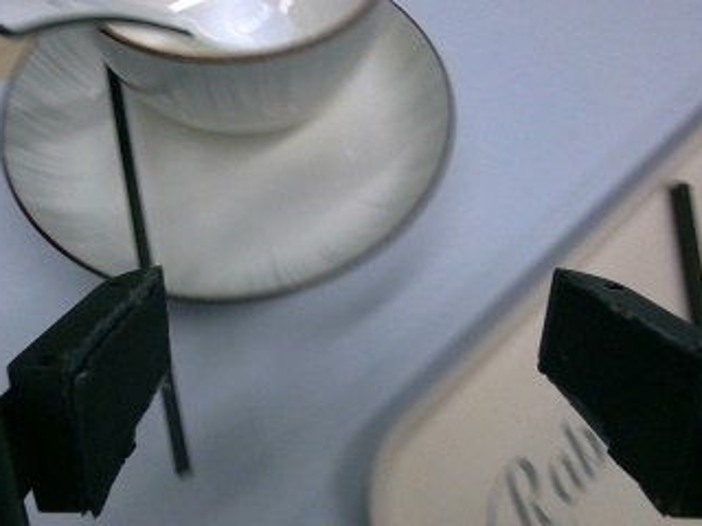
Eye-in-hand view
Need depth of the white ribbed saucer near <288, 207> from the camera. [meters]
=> About 0.198 meters.
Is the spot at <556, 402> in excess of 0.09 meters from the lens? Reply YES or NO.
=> YES
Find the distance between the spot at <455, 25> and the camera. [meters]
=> Depth: 0.269 meters.
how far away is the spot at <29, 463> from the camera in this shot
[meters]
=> I'd say 0.062 meters.
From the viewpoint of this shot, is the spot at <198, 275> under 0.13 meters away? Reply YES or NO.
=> NO
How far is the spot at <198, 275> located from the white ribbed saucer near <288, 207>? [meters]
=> ~0.047 meters
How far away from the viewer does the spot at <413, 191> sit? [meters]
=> It's about 0.186 meters away.
